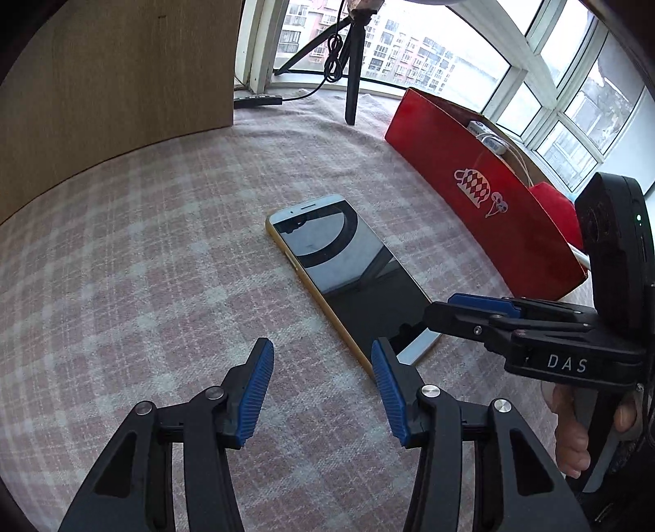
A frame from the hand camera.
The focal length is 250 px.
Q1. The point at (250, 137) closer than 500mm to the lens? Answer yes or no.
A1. yes

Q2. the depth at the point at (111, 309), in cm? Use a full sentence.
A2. Looking through the camera, the point at (111, 309) is about 11.9cm away.

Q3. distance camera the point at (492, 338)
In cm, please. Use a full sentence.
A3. The point at (492, 338) sits 10.7cm from the camera.

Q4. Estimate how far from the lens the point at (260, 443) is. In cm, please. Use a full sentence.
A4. In this image, the depth of the point at (260, 443) is roughly 10.9cm.

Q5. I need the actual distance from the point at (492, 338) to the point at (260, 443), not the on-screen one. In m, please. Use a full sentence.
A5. A string stretched from the point at (492, 338) to the point at (260, 443) would measure 0.135m.

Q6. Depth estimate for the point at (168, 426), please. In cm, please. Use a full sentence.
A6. The depth of the point at (168, 426) is 6.1cm.

